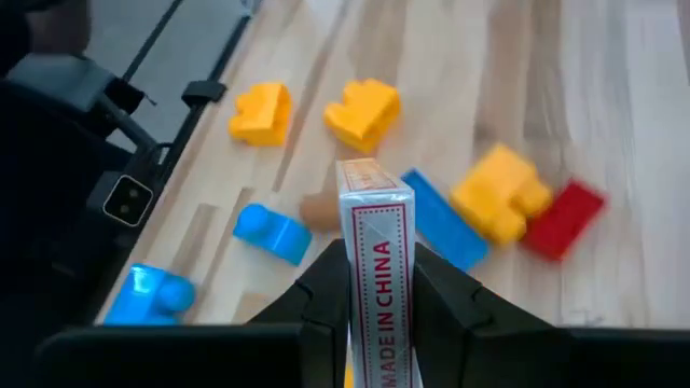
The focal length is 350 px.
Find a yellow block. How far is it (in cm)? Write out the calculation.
Position in the image: (501, 195)
Edges: (474, 226), (531, 163)
Span in the image = √((531 - 474)² + (226 - 163)²) = 85 px
Real span ≈ 6.8 cm
Depth = focal length · real span / span in the image = 350 · 6.8 / 85 = 28.0 cm
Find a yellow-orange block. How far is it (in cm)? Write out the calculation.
Position in the image: (360, 119)
Edges: (341, 140), (382, 83)
Span in the image = √((382 - 341)² + (140 - 83)²) = 70 px
Real span ≈ 7.1 cm
Depth = focal length · real span / span in the image = 350 · 7.1 / 70 = 35.5 cm
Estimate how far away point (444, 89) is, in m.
0.369
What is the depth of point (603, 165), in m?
0.295
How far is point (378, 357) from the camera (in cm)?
9.3
